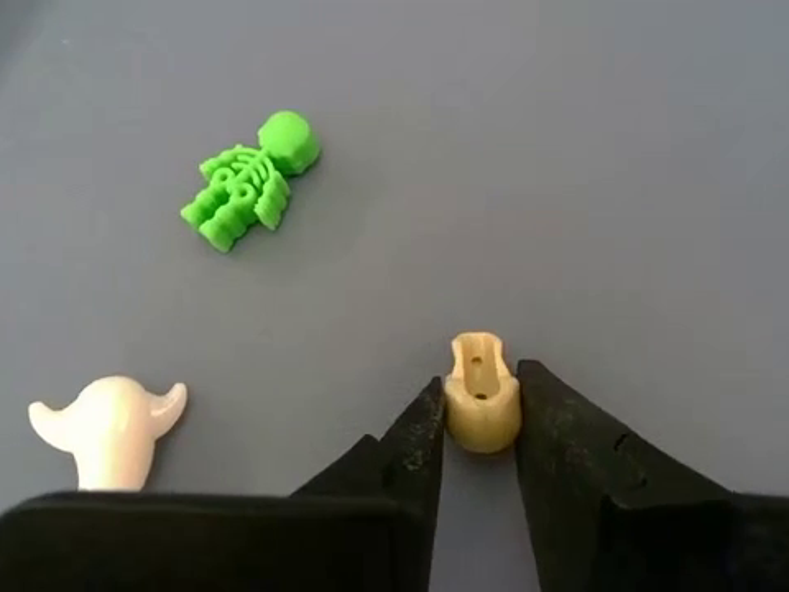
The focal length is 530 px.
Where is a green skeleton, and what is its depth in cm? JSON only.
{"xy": [255, 178], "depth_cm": 11.5}
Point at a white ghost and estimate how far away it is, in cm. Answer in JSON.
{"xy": [109, 431], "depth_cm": 10.1}
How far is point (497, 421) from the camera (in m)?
0.092
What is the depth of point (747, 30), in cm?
13.2
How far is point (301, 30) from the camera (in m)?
0.139
